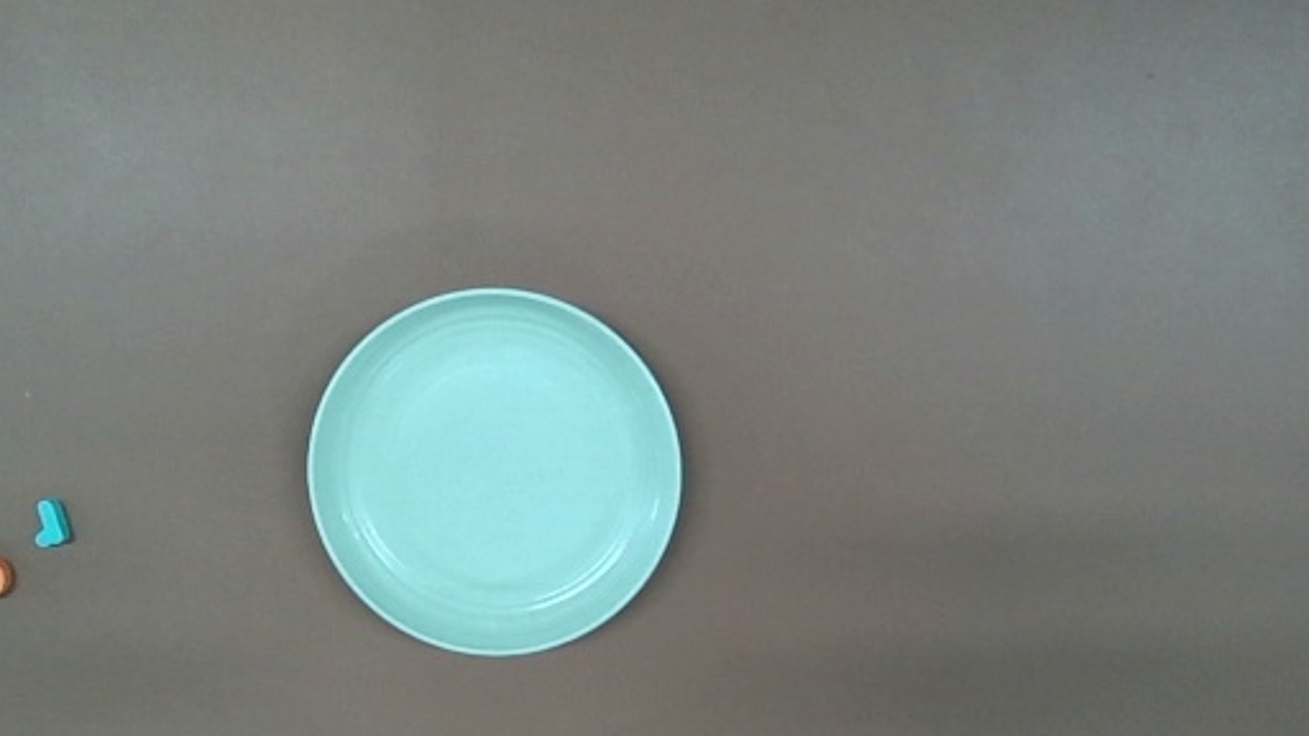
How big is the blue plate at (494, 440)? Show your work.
Physical span ≈ 19.8 cm
Edges: (364, 341), (624, 601)
Apparent span = √((624 − 364)² + (601 − 341)²) = 368 px
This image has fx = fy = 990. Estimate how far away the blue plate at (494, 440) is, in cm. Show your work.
Depth = focal length × physical span / apparent span = 990 × 19.8 / 368 = 53.3 cm
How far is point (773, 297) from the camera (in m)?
0.54
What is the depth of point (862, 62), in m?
0.52
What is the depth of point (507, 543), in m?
0.56
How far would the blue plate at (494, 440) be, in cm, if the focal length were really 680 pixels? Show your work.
Depth = focal length × physical span / apparent span = 680 × 19.8 / 368 = 36.6 cm
